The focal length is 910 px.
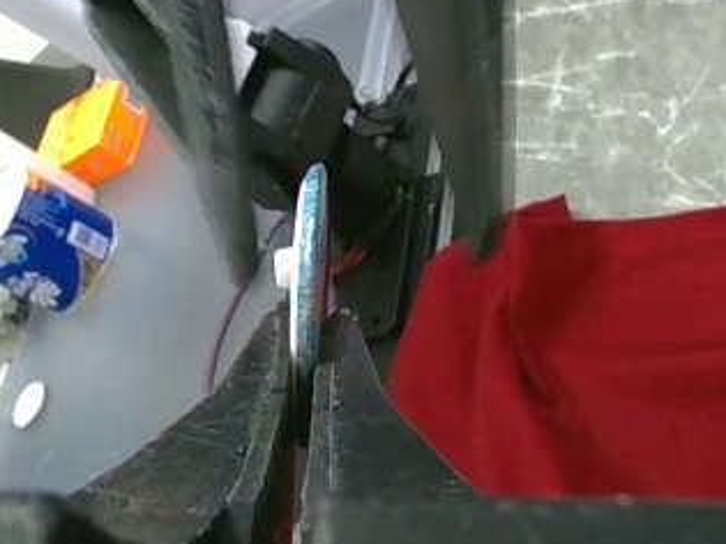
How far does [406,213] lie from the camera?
1.892 feet

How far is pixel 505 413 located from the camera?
428 mm

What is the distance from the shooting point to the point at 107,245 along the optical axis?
834 millimetres

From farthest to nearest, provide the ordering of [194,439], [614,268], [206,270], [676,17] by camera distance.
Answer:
[206,270]
[676,17]
[614,268]
[194,439]

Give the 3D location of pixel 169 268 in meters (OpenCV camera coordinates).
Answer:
(-0.163, -0.003, 0.759)

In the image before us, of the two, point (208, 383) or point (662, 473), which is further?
point (208, 383)

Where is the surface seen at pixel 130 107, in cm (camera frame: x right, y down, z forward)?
(-24.1, -17.1, 92.4)

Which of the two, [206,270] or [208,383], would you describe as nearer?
[208,383]

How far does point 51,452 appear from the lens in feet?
2.431

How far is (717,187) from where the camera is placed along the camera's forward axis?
44.9 cm

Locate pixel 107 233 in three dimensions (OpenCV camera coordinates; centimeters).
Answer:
(-23.9, -3.6, 83.9)

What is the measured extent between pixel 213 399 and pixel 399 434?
24 mm

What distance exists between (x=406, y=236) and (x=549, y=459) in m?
0.199

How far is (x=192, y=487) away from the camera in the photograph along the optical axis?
0.080m

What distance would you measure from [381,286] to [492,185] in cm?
41.9

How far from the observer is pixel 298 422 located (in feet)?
0.350

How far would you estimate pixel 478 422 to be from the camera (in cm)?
43.6

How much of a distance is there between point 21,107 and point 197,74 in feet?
7.403

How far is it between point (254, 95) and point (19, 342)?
49.8cm

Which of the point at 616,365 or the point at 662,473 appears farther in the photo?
the point at 616,365

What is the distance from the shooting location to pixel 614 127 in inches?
20.19

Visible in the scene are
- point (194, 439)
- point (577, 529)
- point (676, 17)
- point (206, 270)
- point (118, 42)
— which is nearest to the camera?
point (577, 529)

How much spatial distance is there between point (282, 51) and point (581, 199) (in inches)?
7.33
